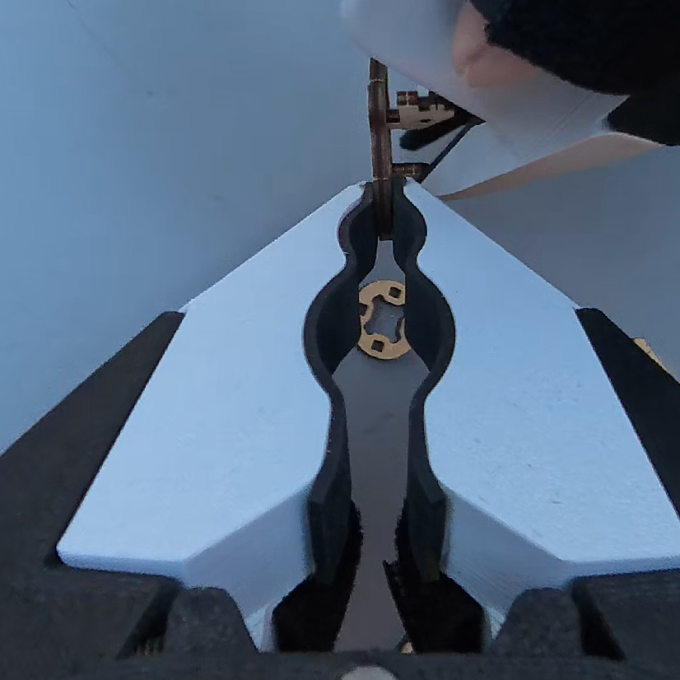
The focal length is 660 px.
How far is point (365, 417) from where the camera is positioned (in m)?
0.19

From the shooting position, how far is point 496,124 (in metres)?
0.12

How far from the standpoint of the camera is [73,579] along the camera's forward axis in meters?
0.07

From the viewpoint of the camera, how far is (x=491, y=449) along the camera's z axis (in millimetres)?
77

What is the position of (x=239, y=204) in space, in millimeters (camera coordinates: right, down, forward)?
(-26, -37, 173)

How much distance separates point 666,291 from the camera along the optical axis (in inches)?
8.72

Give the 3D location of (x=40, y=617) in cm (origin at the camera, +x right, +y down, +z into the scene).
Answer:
(-2.7, 2.4, 6.7)

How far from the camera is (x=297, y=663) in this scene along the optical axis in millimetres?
58

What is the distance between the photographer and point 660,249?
221 mm

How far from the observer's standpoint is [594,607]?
6.3 cm

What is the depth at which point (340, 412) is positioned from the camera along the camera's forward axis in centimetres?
8.3

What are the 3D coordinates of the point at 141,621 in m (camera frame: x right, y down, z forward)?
(-0.017, 0.024, 0.066)
